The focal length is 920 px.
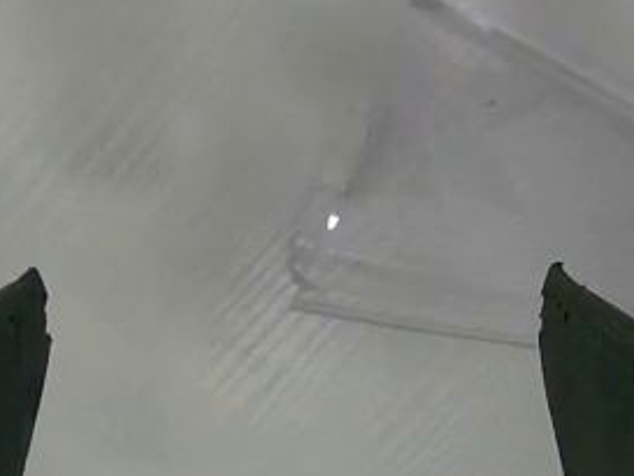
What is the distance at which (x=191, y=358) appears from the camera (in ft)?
0.745

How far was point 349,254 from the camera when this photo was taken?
21.9 cm

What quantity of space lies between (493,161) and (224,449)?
10.0 cm

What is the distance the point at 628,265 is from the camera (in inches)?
8.76

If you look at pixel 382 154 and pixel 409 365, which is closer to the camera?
pixel 382 154

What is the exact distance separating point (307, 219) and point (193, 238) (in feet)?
0.089

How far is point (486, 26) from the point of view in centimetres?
20.0

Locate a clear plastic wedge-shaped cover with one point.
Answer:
(602,226)

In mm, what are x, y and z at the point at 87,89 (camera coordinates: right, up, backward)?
(-51, 33, -202)

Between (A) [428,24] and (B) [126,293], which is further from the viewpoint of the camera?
(B) [126,293]

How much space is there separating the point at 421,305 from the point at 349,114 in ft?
0.168

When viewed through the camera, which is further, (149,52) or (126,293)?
(126,293)

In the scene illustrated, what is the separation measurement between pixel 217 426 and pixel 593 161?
0.372ft

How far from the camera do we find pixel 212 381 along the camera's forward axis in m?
0.230

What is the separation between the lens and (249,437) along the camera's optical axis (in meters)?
0.236

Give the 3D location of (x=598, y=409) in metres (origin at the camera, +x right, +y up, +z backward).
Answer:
(0.036, -0.022, -0.118)

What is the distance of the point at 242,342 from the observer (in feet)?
0.742

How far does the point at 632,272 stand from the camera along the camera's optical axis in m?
0.223
